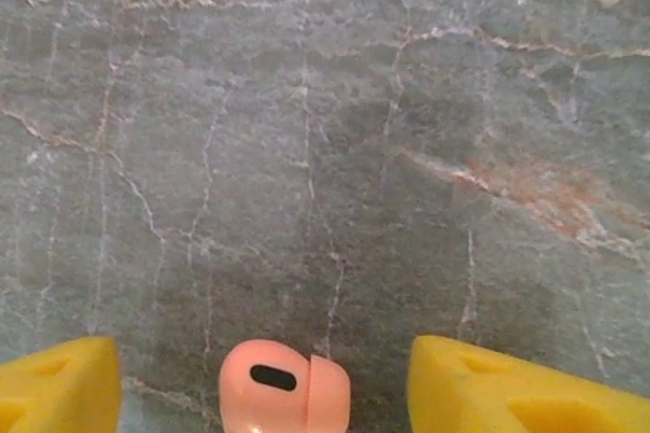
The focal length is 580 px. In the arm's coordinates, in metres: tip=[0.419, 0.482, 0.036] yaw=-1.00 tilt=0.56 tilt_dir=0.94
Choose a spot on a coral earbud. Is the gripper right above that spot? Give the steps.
Coral earbud: pixel (283, 391)
Spot straight below the gripper: (271, 354)
Error right in the picture ≈ 0.003 m
Error up in the picture ≈ -0.005 m
Picture right, in the arm's axes = (cos(yaw), sin(yaw)) = (cos(-1.00), sin(-1.00)) = (0.540, -0.841)
Picture up, in the arm's axes = (-sin(yaw), cos(yaw)) = (0.841, 0.540)
Move = error right × picture right + error up × picture up = 0.003 × (0.540, -0.841) + (-0.005) × (0.841, 0.540) = (-0.003, -0.005) m
New position = tip + move = (0.419, 0.482) + (-0.003, -0.005) = (0.416, 0.477) m
Distance to move = √((-0.003)² + (-0.005)²) = 0.006 m
Lined up (within 0.02 m)? 0.006 < 0.02, so yes
